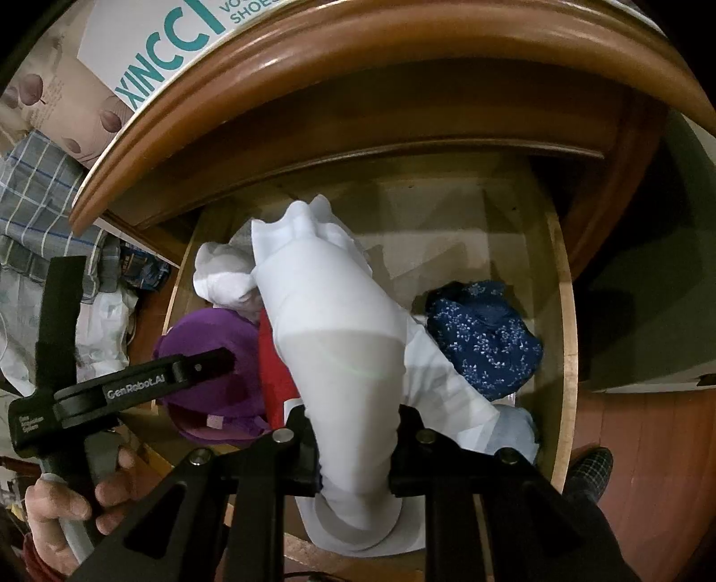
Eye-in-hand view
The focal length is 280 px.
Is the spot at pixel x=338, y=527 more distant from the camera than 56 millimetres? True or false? True
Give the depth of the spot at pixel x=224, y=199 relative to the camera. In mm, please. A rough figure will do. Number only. 309
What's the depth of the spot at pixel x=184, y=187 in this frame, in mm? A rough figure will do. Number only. 150
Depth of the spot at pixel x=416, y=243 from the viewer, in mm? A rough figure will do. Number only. 249
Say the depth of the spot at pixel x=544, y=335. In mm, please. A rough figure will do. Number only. 161
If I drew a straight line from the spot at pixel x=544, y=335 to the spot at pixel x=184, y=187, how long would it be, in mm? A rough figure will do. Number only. 272
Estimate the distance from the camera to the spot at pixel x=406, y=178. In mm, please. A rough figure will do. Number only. 270
